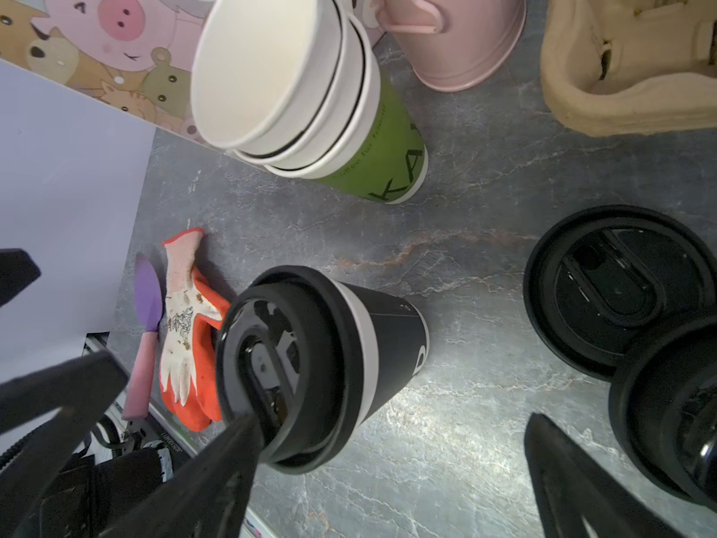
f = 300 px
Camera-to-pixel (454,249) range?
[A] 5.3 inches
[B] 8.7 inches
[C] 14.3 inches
B
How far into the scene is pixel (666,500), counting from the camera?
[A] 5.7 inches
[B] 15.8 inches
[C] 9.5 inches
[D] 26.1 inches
A
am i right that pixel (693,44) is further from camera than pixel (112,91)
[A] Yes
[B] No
B
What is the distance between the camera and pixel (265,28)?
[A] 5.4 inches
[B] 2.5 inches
A
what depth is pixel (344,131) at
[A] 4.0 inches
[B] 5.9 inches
B
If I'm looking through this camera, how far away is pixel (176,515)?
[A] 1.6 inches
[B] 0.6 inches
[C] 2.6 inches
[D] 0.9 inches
C
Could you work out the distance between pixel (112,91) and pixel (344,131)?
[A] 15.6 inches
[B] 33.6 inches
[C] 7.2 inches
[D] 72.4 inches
C
